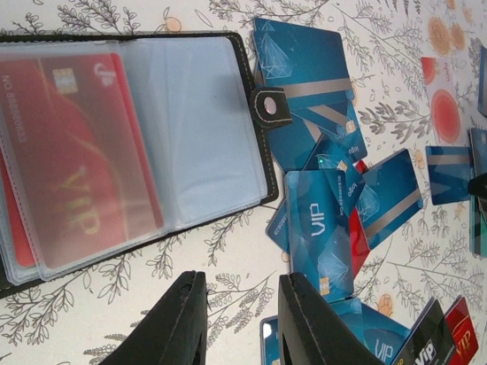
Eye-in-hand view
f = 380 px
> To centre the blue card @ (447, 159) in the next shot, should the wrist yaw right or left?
right
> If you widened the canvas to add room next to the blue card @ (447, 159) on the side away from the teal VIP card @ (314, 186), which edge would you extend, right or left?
right
